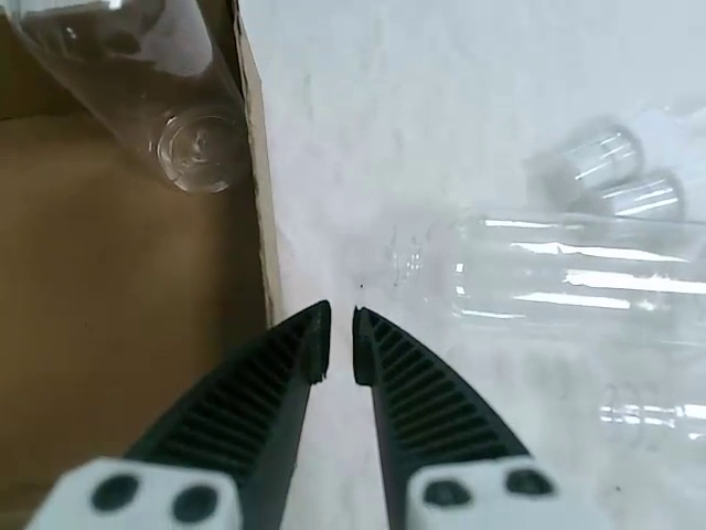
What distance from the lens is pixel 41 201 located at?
0.671 ft

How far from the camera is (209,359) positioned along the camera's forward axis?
185mm

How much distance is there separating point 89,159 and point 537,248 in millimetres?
186

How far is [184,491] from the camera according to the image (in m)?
0.073

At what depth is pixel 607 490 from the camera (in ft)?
0.548

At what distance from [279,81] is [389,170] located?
0.065m

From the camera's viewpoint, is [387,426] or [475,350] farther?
[475,350]

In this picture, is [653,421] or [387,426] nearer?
[387,426]

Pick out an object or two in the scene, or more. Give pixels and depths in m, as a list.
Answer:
- box [99,265]: 0.196 m

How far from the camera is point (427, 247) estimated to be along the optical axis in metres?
0.193

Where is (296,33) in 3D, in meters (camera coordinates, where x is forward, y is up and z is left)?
(0.225, 0.104, 0.030)

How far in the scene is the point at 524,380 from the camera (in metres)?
0.178

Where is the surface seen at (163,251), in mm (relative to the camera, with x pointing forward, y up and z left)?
(197, 6, 79)

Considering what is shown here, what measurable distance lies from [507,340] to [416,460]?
106 mm

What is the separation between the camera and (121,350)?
18.6 centimetres

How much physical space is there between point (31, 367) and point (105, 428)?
0.038m

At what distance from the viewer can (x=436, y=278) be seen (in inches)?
7.46
